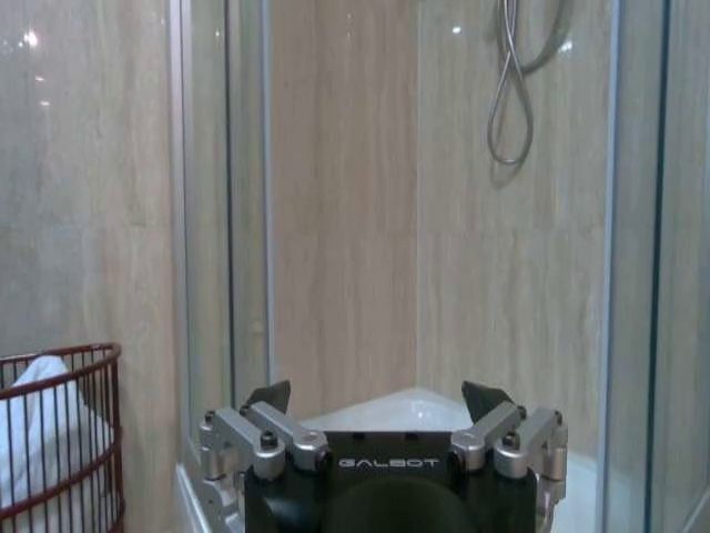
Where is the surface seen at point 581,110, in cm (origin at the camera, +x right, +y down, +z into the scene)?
(49.5, -27.0, 79.3)

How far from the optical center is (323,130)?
99.4 cm

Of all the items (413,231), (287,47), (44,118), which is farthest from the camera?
(413,231)

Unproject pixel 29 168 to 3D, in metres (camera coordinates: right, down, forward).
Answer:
(-0.677, -0.161, 0.733)

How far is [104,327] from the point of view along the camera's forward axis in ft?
2.618

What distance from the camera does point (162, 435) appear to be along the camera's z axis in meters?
0.854

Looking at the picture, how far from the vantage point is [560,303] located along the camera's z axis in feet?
2.779

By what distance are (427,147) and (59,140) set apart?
0.934m

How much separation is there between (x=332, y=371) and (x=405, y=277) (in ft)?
1.070

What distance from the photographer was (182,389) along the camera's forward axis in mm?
848

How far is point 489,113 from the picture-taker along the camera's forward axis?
0.962m

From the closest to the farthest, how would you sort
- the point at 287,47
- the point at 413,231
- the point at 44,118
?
the point at 44,118 < the point at 287,47 < the point at 413,231

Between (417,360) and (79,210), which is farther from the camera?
(417,360)

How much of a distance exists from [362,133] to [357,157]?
55 millimetres

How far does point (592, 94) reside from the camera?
0.771m

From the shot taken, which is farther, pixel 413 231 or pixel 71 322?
pixel 413 231

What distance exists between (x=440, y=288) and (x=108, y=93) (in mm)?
924

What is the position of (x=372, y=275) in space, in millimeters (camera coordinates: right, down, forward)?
(41, 6, 1092)

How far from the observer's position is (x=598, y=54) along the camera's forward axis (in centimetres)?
76.3

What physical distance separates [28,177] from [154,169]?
0.229 m

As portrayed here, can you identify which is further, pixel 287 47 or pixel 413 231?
pixel 413 231

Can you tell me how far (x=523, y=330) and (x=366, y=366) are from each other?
1.460ft

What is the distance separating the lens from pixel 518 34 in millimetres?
889
